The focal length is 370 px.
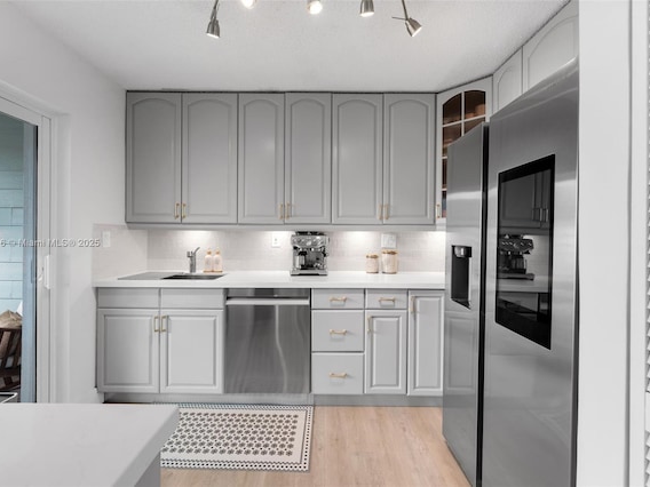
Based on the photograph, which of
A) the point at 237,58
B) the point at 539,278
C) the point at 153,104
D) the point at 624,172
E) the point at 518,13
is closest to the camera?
the point at 624,172

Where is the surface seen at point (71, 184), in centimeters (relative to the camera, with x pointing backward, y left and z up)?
(-235, 162, 37)

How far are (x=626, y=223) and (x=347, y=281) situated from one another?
212 cm

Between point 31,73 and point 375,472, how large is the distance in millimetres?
2841

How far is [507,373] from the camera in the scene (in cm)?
143

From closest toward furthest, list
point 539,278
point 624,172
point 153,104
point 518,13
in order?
point 624,172
point 539,278
point 518,13
point 153,104

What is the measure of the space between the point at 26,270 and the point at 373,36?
7.96ft

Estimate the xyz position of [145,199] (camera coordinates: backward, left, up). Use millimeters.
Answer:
(-3008, 1455, 357)

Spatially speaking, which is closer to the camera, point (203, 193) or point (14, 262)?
point (14, 262)

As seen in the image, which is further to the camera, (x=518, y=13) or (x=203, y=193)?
(x=203, y=193)

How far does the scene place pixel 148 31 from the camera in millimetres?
2148

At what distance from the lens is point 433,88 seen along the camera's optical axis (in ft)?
9.66

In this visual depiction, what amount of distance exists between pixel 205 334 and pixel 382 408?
1.40 metres

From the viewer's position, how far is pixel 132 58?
2.48 metres

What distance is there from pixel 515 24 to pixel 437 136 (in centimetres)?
100

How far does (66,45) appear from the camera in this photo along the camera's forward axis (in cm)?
229

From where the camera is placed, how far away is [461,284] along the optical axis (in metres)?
2.05

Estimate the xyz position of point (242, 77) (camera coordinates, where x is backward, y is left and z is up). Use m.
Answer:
(-2.76, 0.62, 1.24)

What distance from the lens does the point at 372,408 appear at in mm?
2730

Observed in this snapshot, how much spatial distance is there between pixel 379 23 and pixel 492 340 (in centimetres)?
173

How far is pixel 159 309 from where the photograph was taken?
267 cm

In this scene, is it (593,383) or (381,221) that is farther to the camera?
(381,221)

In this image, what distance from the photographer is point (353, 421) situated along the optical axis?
253 cm
